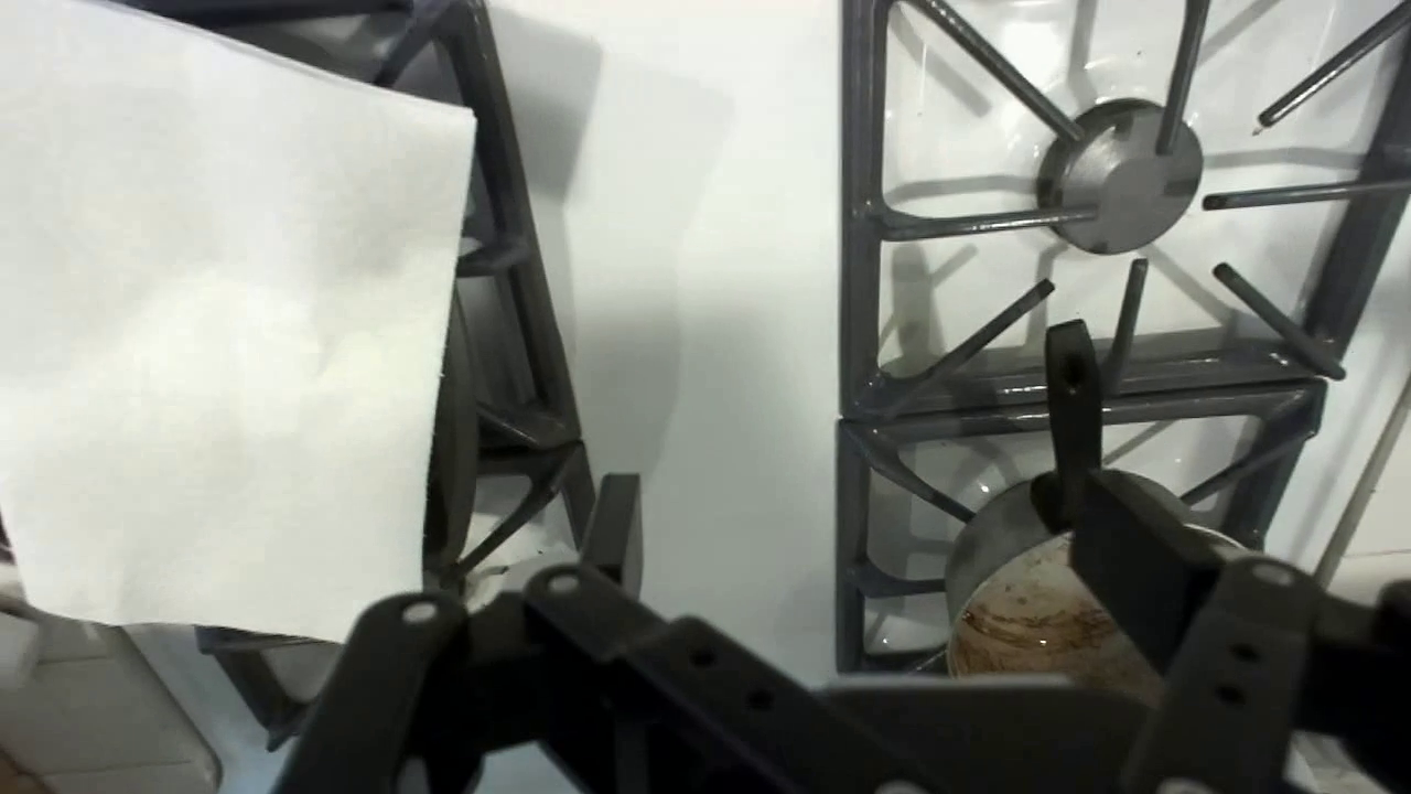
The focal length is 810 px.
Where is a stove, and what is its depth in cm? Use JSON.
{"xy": [1129, 169], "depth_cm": 35.8}
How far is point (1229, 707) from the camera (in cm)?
8.3
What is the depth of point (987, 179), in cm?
37.8
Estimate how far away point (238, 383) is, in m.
0.33
